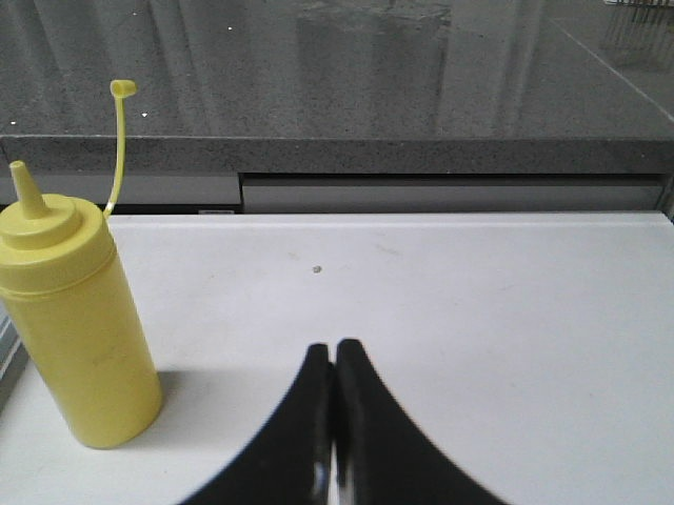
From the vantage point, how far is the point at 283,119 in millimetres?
538

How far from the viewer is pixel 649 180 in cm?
57.9

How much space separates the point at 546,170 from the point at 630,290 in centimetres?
13.9

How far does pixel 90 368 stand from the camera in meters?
0.303

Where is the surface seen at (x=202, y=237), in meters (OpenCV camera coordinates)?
(-0.135, -0.003, 0.535)

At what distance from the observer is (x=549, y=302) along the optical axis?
465mm

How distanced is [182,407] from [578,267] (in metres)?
0.379

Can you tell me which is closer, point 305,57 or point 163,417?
point 163,417

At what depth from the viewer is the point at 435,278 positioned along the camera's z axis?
0.490 metres

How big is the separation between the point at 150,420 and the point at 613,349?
361mm

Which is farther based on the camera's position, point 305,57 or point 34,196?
point 305,57

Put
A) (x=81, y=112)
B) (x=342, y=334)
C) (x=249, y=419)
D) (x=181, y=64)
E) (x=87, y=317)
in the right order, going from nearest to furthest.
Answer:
(x=87, y=317), (x=249, y=419), (x=342, y=334), (x=81, y=112), (x=181, y=64)

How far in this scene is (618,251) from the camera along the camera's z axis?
0.522 meters

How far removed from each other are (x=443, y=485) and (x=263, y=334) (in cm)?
38.1

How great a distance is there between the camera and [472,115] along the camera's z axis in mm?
549

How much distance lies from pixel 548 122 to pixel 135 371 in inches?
17.76

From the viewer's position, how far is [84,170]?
526 millimetres

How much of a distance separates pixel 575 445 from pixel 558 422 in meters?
0.018

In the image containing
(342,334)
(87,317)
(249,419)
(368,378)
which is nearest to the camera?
(368,378)

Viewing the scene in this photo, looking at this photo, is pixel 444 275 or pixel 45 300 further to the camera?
pixel 444 275

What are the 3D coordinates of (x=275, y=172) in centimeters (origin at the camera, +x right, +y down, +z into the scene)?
(-5.9, -6.9, 52.4)

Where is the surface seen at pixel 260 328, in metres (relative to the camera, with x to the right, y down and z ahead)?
(-0.062, 0.075, 0.439)

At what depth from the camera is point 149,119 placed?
1.753ft
